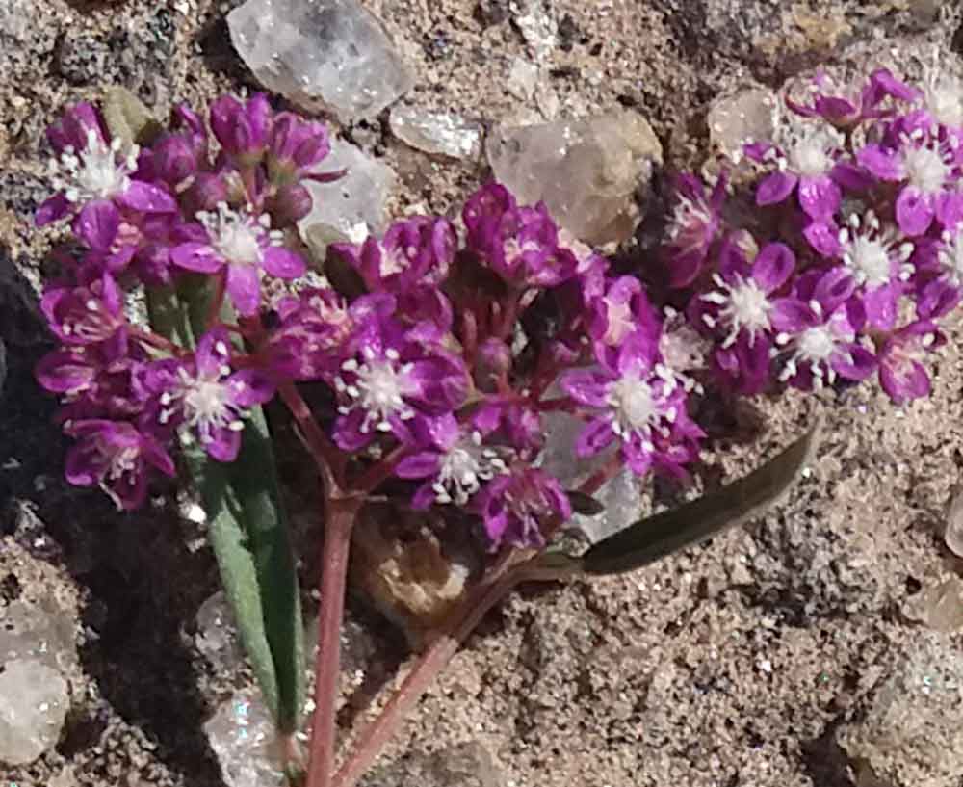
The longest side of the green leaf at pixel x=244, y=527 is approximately 25 millimetres.
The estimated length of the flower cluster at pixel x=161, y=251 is 21 millimetres.
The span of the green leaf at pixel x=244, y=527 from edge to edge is 4 millimetres.
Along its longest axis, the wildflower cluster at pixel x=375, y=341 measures 36 millimetres.
